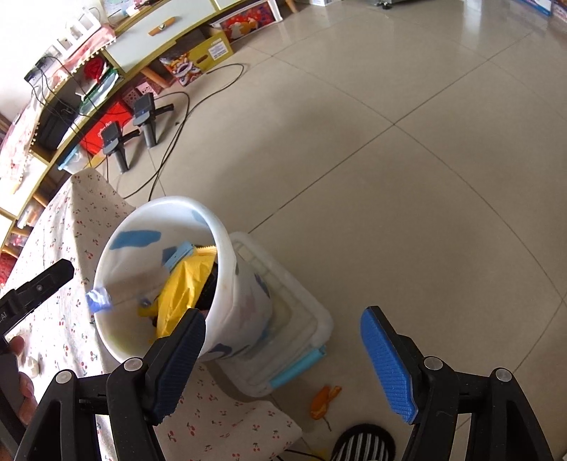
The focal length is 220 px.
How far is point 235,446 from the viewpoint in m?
0.226

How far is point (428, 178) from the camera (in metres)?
0.516

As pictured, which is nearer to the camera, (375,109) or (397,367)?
(397,367)

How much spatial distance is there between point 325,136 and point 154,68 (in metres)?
0.910

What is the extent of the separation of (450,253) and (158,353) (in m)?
0.543

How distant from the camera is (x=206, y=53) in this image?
867 millimetres

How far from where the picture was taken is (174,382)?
70 mm

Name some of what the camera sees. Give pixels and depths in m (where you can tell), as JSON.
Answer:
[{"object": "clear lidded storage box", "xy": [301, 319]}, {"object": "orange scrap", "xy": [324, 401], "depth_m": 0.394}, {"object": "bucket", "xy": [241, 284], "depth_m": 0.241}]

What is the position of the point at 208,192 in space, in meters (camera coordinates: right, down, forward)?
(-0.206, -0.122, 0.671)

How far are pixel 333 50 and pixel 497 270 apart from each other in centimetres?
92.5

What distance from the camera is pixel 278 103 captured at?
73.5 cm

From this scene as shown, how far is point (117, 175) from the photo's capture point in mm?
860

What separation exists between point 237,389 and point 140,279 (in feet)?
0.738

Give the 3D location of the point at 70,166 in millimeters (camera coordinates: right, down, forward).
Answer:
(-1080, -359, 917)

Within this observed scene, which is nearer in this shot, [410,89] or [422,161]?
[422,161]

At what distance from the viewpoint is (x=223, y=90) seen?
852 millimetres

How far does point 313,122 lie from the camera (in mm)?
663

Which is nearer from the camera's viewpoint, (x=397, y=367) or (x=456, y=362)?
(x=397, y=367)
